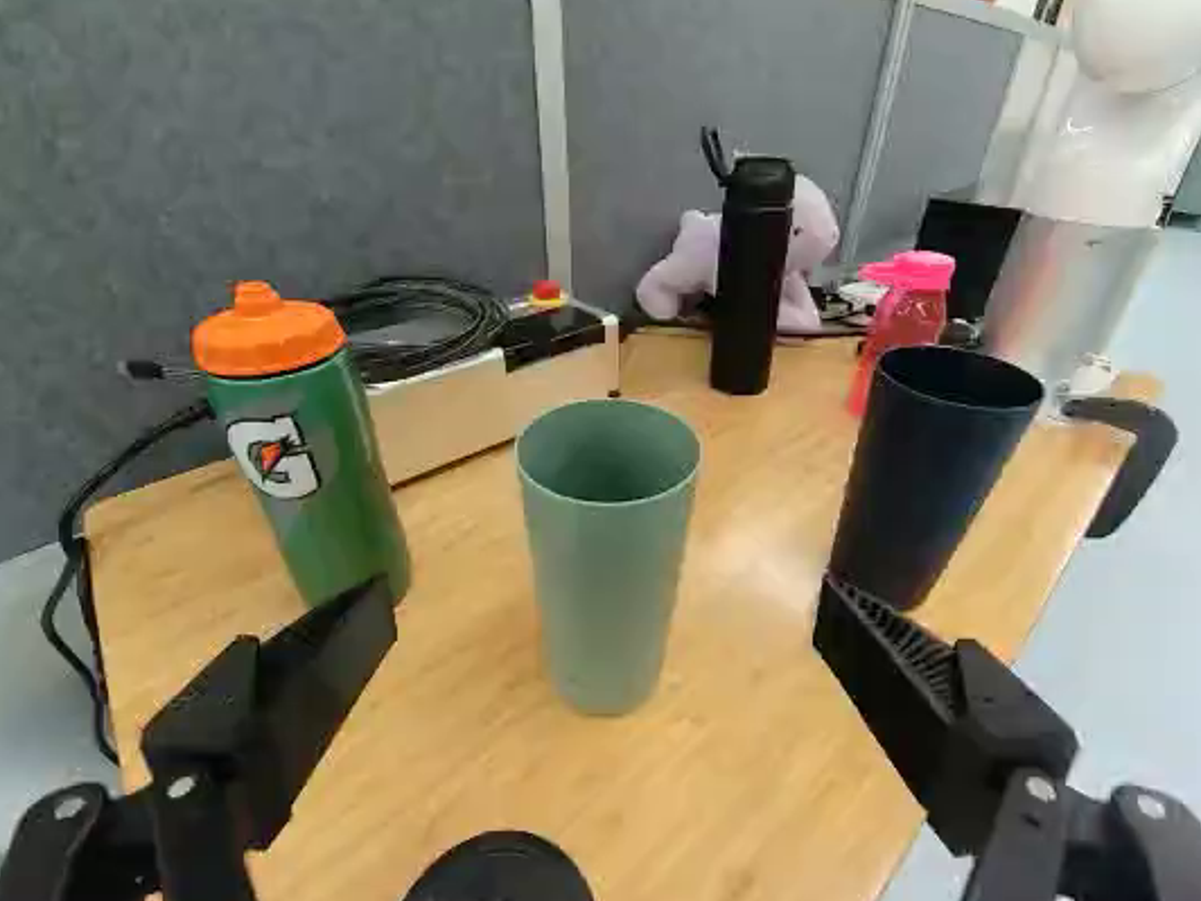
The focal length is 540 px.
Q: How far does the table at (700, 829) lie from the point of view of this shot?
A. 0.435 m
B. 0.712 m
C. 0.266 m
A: C.
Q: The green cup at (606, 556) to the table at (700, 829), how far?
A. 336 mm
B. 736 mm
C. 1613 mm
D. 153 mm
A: D.
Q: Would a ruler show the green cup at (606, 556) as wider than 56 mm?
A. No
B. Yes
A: B.
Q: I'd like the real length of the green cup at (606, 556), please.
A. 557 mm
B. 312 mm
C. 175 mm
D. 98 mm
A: C.
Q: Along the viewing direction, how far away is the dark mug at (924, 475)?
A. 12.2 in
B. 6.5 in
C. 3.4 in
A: A.
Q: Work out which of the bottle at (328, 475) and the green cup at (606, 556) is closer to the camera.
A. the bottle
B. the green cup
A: B.
